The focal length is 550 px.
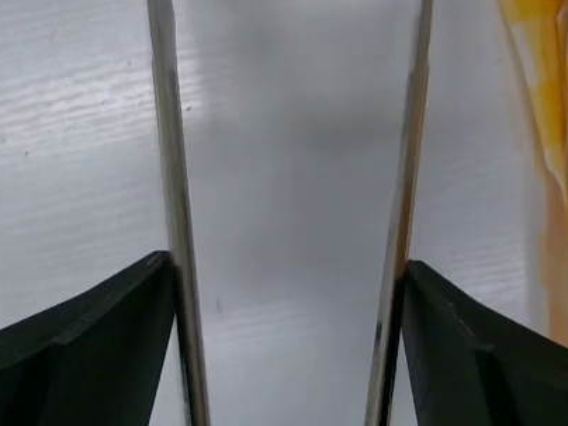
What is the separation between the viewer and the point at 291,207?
234mm

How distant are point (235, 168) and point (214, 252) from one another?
0.123 ft

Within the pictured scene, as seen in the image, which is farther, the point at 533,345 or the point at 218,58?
the point at 218,58

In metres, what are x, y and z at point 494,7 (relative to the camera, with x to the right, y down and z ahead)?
(0.086, -0.084, 0.219)

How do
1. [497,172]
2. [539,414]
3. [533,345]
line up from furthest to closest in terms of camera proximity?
[497,172]
[533,345]
[539,414]

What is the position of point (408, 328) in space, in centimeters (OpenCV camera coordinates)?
(3.1, 2.9, 13.8)

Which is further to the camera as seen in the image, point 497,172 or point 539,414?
point 497,172

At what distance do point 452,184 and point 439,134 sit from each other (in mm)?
23

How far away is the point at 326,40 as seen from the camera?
8.62 inches

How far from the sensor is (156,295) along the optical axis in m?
0.137

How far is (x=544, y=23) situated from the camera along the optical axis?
21.2cm

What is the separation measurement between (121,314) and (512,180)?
18.6 centimetres

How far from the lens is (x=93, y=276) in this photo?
0.236 meters

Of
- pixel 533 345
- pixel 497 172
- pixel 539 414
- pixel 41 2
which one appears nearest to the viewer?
pixel 539 414

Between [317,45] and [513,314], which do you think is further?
[513,314]

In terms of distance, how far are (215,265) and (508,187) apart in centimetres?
13.1

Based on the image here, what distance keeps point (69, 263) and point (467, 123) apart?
0.582 ft

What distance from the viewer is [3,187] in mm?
225

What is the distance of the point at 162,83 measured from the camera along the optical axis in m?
0.219

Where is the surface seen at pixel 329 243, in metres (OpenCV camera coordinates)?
(0.020, 0.013, 0.239)

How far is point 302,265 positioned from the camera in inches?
9.48

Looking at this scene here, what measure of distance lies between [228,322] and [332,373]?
0.054m

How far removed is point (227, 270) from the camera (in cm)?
23.9
